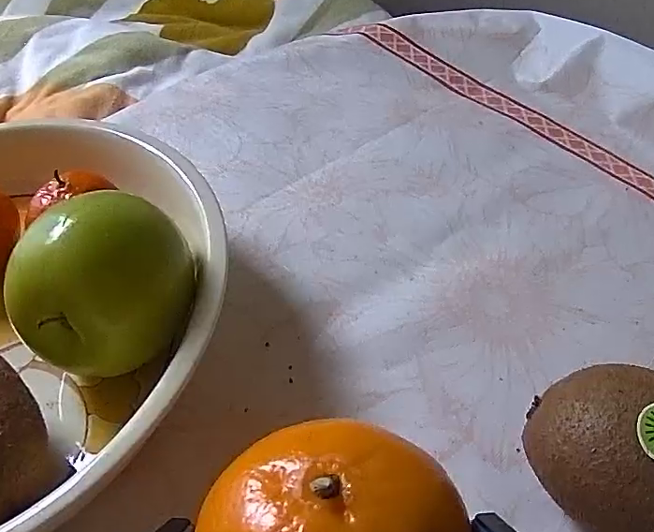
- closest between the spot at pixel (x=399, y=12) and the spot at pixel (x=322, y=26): spot at pixel (x=322, y=26)
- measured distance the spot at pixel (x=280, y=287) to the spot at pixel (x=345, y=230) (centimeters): 3.8
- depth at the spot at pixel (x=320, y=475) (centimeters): 12.8
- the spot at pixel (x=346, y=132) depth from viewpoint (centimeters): 31.7
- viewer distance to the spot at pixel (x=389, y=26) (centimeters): 38.2
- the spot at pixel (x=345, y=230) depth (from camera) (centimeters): 26.6
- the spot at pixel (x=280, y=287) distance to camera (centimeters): 24.4
